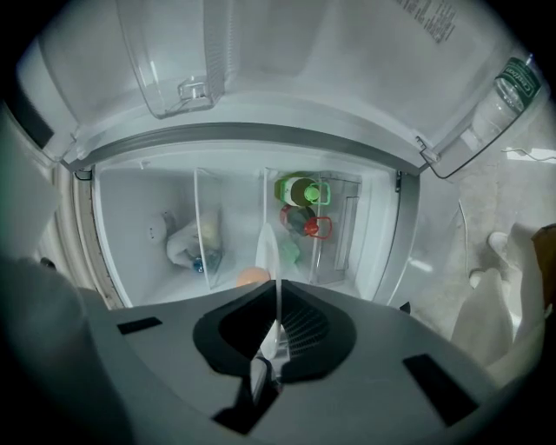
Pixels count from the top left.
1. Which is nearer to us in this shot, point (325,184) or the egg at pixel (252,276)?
egg at pixel (252,276)
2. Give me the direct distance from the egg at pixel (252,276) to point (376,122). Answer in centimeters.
25.2
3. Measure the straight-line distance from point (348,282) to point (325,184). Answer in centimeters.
37.4
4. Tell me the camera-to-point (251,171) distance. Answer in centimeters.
42.9
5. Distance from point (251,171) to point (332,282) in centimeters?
49.8
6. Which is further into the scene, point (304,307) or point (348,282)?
point (348,282)
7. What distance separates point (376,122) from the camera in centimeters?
13.1
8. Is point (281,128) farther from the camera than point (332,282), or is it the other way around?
point (332,282)
